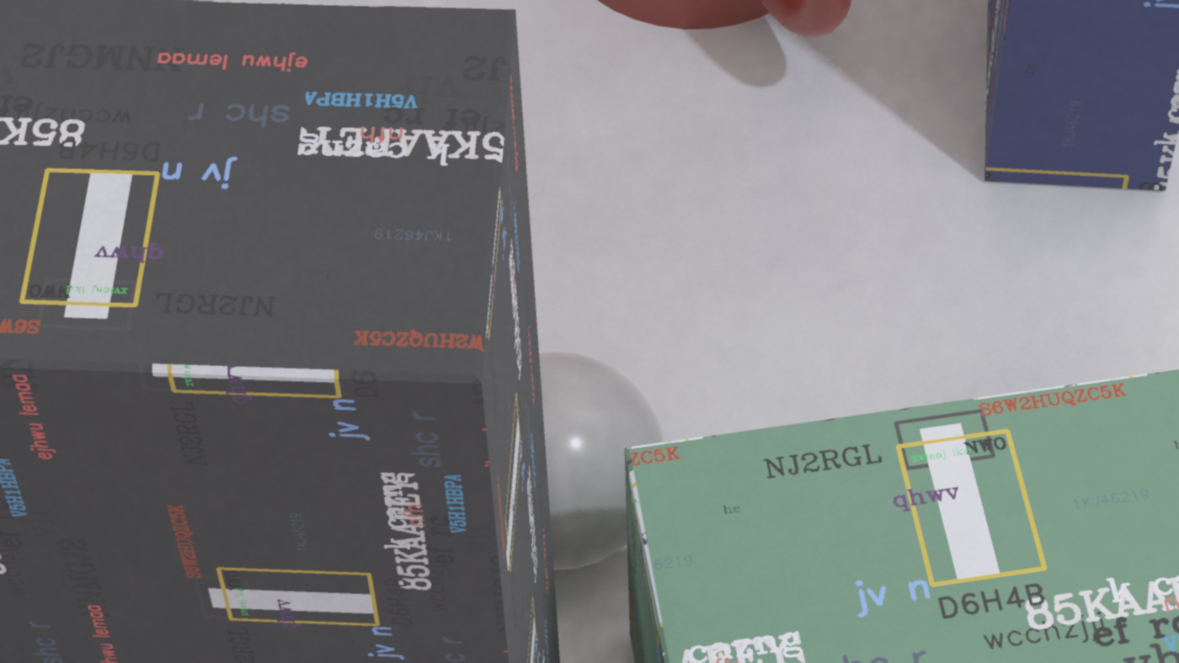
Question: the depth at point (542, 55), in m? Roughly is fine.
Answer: ~0.68 metres

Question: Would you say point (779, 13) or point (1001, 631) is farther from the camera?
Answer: point (779, 13)

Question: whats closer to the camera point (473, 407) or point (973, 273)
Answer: point (473, 407)

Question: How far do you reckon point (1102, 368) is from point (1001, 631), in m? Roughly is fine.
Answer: ~0.13 metres

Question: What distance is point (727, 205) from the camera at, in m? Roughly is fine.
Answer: ~0.66 metres

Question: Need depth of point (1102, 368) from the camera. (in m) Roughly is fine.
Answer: ~0.63 metres

